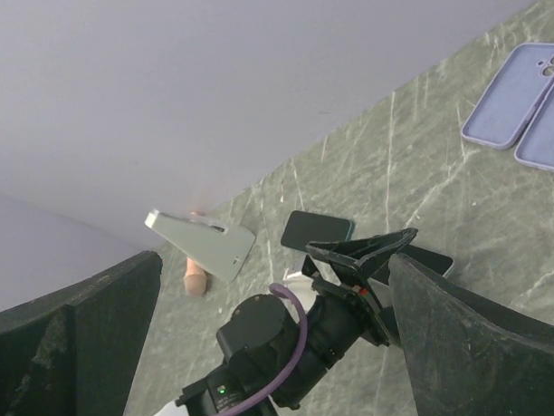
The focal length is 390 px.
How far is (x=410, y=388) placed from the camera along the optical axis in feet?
1.508

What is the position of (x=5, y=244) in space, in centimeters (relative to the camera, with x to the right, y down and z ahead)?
(-61.3, 8.2, 89.7)

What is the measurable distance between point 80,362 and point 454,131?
0.572 metres

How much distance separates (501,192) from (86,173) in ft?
2.644

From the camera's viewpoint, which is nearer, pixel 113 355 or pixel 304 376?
pixel 113 355

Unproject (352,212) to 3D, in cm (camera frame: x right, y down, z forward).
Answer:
(12.4, 0.7, 63.9)

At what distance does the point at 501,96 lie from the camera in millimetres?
521

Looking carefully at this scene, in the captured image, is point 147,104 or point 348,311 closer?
point 348,311

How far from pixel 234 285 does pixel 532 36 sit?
63.9 centimetres

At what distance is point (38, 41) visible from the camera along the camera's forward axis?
61.4 centimetres

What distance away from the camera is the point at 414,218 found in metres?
0.550

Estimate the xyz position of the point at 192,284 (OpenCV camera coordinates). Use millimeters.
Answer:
(-177, 159, 828)

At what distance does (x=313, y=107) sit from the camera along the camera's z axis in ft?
2.349

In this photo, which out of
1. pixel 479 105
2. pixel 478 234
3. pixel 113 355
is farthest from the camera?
pixel 479 105

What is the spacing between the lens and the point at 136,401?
0.879m

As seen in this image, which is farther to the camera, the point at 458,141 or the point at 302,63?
the point at 302,63

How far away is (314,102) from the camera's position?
70.8cm

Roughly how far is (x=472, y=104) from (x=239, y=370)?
476 millimetres

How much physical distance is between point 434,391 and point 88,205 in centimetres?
100.7

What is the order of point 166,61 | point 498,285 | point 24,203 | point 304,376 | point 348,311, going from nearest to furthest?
point 304,376, point 348,311, point 498,285, point 166,61, point 24,203

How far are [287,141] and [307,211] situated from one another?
0.535 feet

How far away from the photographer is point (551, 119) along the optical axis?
18.17 inches

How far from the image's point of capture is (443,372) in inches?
3.72
